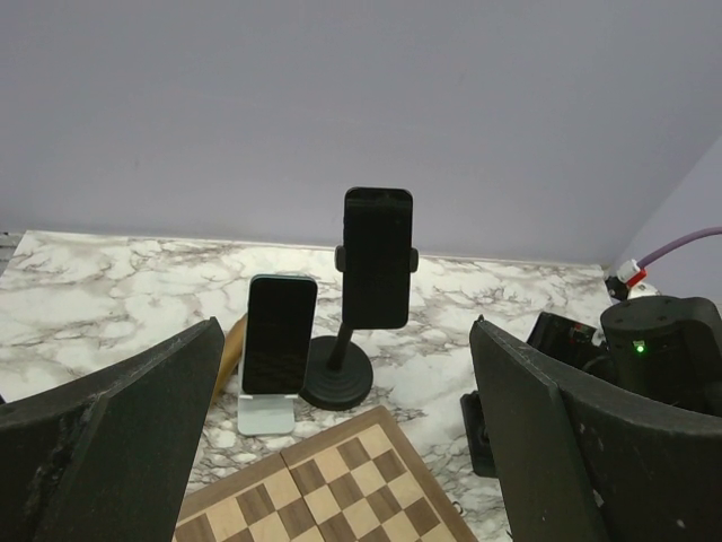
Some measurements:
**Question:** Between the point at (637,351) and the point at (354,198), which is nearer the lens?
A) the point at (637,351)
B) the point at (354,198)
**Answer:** A

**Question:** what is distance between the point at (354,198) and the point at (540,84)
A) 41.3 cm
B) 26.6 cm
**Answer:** A

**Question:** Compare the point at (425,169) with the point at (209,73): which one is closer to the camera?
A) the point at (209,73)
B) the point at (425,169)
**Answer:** A

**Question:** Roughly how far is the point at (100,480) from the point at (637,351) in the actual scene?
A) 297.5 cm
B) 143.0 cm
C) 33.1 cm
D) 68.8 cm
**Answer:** C

